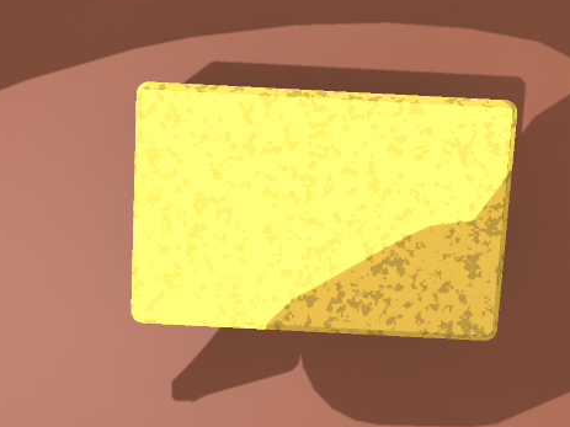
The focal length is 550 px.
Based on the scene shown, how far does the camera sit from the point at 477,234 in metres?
0.131

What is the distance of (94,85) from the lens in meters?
0.156

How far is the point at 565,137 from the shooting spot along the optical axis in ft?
0.520

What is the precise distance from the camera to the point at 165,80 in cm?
15.6

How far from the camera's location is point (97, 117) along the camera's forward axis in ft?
0.517

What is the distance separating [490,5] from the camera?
15.4cm

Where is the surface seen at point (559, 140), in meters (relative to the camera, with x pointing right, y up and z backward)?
(0.079, 0.021, -0.159)

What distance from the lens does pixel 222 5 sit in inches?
6.06

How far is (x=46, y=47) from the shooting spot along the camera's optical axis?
0.155m
